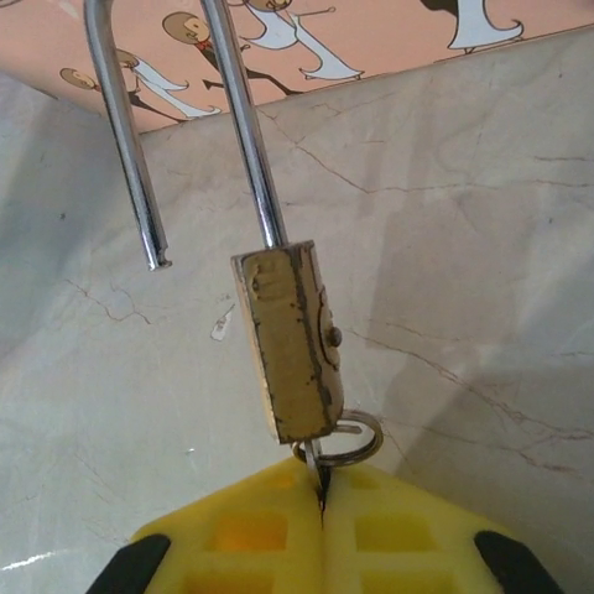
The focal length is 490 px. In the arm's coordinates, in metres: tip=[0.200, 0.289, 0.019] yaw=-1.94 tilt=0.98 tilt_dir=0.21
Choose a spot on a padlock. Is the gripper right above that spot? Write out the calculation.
Padlock: pixel (291, 345)
Going straight down, the gripper lands at: (347, 480)
Error right in the image ≈ 0.019 m (measured parallel to the ground, though from here the point appears left of the landing spot)
Error up in the image ≈ 0.019 m
Image right, in the arm's axes = (cos(yaw), sin(yaw)) = (cos(-1.94), sin(-1.94)) = (-0.361, -0.933)
Image up, in the arm's axes = (-sin(yaw), cos(yaw)) = (0.933, -0.361)
Move = error right × image right + error up × image up = 0.019 × (-0.361, -0.933) + 0.019 × (0.933, -0.361) = (0.011, -0.025) m
Target = tip + move = (0.200, 0.289) + (0.011, -0.025) = (0.211, 0.264) m
Length of the move = √(0.011² + (-0.025)²) = 0.027 m
Lined up (within 0.02 m)? 0.027 ≥ 0.02, so no
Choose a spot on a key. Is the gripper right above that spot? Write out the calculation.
Key: pixel (316, 464)
Going straight down, the gripper lands at: (347, 480)
Error right in the image ≈ 0.009 m (measured parallel to the ground, though from here the point appears left of the landing spot)
Error up in the image ≈ 0.004 m
Image right, in the arm's axes = (cos(yaw), sin(yaw)) = (cos(-1.94), sin(-1.94)) = (-0.361, -0.933)
Image up, in the arm's axes = (-sin(yaw), cos(yaw)) = (0.933, -0.361)
Move = error right × image right + error up × image up = 0.009 × (-0.361, -0.933) + 0.004 × (0.933, -0.361) = (0.000, -0.010) m
Target = tip + move = (0.200, 0.289) + (0.000, -0.010) = (0.200, 0.279) m
Length of the move = √(0.000² + (-0.010)²) = 0.010 m
Lined up (within 0.02 m)? 0.010 < 0.02, so yes
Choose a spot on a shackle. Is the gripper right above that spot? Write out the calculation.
Shackle: pixel (248, 137)
Going straight down, the gripper lands at: (347, 480)
Error right in the image ≈ 0.014 m (measured parallel to the ground, though from here the point appears left of the landing spot)
Error up in the image ≈ 0.052 m
Image right, in the arm's axes = (cos(yaw), sin(yaw)) = (cos(-1.94), sin(-1.94)) = (-0.361, -0.933)
Image up, in the arm's axes = (-sin(yaw), cos(yaw)) = (0.933, -0.361)
Move = error right × image right + error up × image up = 0.014 × (-0.361, -0.933) + 0.052 × (0.933, -0.361) = (0.043, -0.032) m
Target = tip + move = (0.200, 0.289) + (0.043, -0.032) = (0.243, 0.257) m
Length of the move = √(0.043² + (-0.032)²) = 0.054 m
Lined up (within 0.02 m)? 0.054 ≥ 0.02, so no
